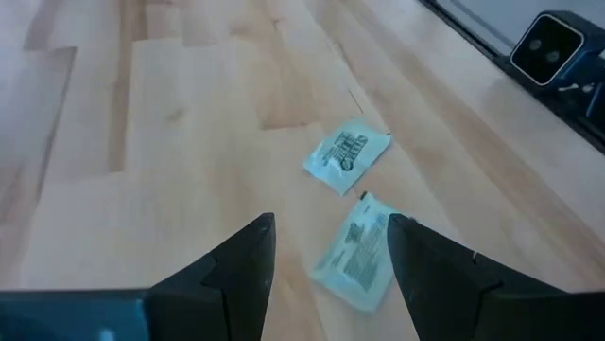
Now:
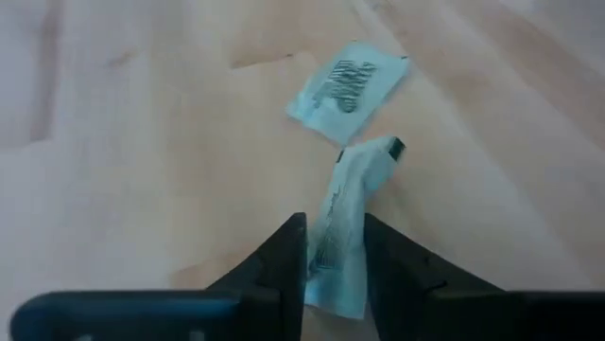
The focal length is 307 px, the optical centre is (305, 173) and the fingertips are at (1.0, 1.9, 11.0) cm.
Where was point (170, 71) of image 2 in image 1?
[214, 127]
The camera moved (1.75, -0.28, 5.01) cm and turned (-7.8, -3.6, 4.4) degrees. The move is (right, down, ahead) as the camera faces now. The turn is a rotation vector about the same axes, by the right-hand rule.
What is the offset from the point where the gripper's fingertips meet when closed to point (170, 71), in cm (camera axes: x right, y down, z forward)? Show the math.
Match in image 1: (214, 127)
Lens distortion: small
Corrected for the turn = (214, 127) rotated by (7.8, 3.6, -4.4) degrees = (227, 91)
Disparity in x = 227 - 170 = 57 px
Pixels from centre = 227 - 305 = -78 px
Depth = (focal length * move right - pixels from centre * move ahead) / disparity = (307 * 1.75 - (-78) * 5.01) / 57 = (537.25 - (-390.78)) / 57 = 928.03 / 57 = 16.3 cm
Right of the camera = (x - centre x) * depth / focal length = (170 - 305) * 16.3 / 307 = -7.2 cm
Down from the camera = (y - centre y) * depth / focal length = (71 - 173) * 16.3 / 307 = -5.4 cm
Offset = (right, down, depth) - fingertips = (-7.2, -5.4, 16.3) - (1.0, 1.9, 11.0) = (-8.2, -7.3, 5.3) cm
If I closed now, would that point be between the fingertips? no
